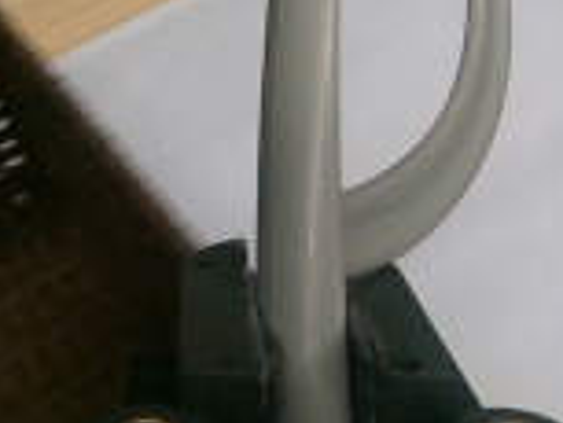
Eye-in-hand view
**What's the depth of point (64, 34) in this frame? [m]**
That's 0.457 meters.

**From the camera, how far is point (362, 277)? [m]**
Close to 0.103 meters.

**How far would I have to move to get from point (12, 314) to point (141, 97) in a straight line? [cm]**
About 13.4 centimeters, straight-line.

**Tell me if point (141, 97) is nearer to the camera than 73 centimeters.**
Yes

